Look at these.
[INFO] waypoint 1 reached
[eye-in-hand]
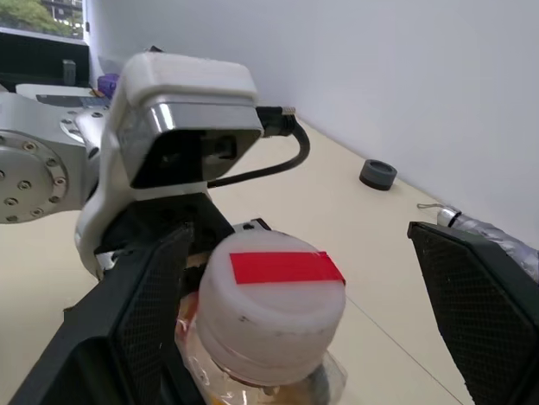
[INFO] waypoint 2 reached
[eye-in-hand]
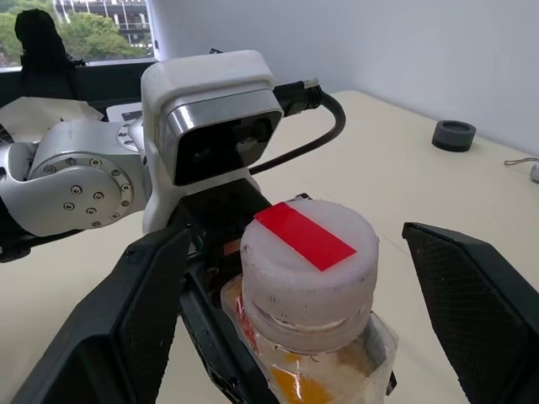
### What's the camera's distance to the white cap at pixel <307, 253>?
about 93 mm

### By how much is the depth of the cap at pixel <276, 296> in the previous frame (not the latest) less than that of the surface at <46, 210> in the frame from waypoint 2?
96 mm

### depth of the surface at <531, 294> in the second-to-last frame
about 63 mm

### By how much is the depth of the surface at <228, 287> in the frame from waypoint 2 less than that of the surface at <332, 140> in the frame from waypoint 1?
711 mm

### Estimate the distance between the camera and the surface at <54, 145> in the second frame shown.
about 193 mm

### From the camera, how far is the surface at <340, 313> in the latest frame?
about 88 mm

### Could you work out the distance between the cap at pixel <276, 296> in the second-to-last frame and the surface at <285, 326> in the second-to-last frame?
about 9 mm

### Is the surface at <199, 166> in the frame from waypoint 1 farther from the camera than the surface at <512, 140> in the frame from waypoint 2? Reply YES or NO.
NO

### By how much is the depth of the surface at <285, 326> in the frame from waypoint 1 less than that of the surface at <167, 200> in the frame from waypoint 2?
76 mm

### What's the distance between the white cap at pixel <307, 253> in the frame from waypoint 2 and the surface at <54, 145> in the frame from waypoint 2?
about 175 mm

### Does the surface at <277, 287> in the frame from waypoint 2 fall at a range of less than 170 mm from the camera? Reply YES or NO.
YES

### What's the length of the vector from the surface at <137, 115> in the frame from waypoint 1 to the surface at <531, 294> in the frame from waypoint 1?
about 114 mm

